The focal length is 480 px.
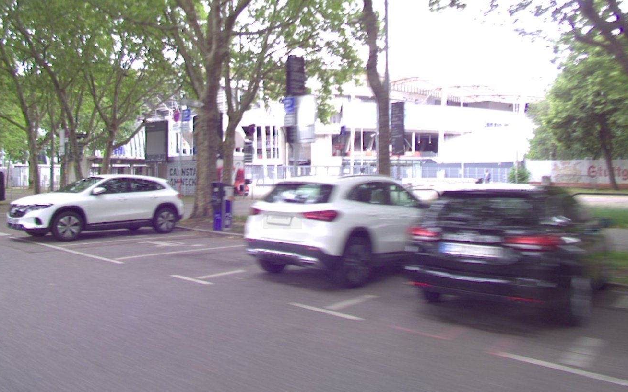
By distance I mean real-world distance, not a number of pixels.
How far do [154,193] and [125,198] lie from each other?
0.93m

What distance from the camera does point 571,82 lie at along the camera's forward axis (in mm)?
32152

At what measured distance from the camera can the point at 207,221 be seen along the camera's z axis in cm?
1579

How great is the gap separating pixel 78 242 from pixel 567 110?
30.8 meters

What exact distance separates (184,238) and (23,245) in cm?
359

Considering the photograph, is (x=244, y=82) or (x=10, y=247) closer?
(x=10, y=247)

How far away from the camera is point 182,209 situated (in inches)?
542

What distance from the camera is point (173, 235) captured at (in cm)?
1306

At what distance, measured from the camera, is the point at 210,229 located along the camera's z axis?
14.1 metres

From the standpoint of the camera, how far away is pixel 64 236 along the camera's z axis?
36.4 ft

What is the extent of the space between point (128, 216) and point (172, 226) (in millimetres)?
1425

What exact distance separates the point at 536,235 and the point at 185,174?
29.2 metres

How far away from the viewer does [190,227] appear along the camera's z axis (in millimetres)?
14625

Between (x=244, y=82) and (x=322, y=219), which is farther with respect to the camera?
(x=244, y=82)

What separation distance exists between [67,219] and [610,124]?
1230 inches

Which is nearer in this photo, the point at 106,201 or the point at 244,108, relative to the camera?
the point at 106,201

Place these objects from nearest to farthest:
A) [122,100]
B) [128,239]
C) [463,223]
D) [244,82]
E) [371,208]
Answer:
[463,223], [371,208], [128,239], [244,82], [122,100]

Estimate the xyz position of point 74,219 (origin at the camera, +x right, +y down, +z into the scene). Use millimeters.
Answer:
(-5735, 537, 11251)

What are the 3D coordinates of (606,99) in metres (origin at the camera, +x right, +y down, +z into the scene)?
(18.05, -5.85, 30.02)

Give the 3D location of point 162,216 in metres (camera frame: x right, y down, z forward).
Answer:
(-4.22, 0.57, 13.22)

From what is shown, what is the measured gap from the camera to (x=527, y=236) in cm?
474

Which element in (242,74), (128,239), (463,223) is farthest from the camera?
(242,74)

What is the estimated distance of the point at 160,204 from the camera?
13129mm
